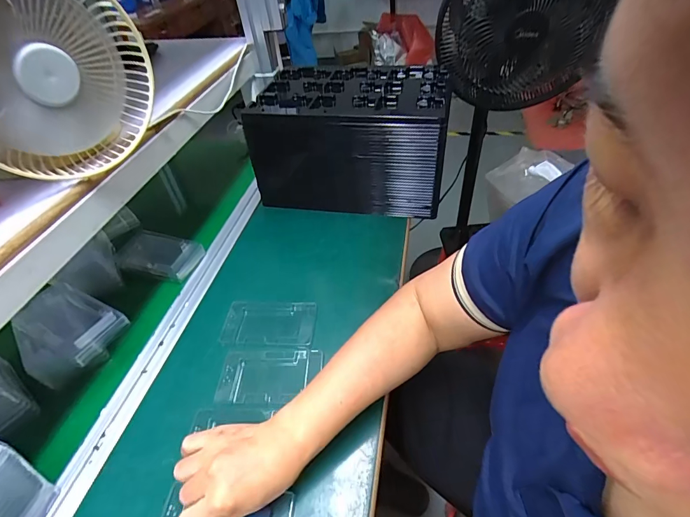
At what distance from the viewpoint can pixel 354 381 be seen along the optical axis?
39.8cm

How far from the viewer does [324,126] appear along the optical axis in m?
0.61

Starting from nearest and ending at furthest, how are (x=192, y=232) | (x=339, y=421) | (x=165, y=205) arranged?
(x=339, y=421), (x=165, y=205), (x=192, y=232)

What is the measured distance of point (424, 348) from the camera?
0.42 m

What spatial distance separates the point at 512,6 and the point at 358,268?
23.69 inches

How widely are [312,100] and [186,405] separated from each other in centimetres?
50.4

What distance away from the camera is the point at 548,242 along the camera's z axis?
0.863ft

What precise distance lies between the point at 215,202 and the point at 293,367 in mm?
788

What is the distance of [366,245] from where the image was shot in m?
0.66

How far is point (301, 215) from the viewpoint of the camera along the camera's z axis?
2.355ft

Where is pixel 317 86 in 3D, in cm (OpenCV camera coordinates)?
(-5.0, -31.1, 68.7)

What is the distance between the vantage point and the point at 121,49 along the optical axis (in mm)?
427

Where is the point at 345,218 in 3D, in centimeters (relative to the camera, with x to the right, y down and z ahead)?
(0.1, -7.3, 69.7)

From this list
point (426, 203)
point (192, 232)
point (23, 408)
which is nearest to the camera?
point (23, 408)

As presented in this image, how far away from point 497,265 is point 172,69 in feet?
2.55

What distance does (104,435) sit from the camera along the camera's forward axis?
45.0cm

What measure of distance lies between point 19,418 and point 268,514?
0.33 metres

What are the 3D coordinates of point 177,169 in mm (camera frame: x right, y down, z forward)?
(-432, -231, 983)

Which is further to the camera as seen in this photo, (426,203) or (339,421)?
(426,203)

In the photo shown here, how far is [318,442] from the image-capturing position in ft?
1.23

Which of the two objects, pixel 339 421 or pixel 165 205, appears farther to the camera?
pixel 165 205

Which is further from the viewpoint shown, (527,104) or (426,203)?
(527,104)

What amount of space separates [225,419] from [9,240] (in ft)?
0.93
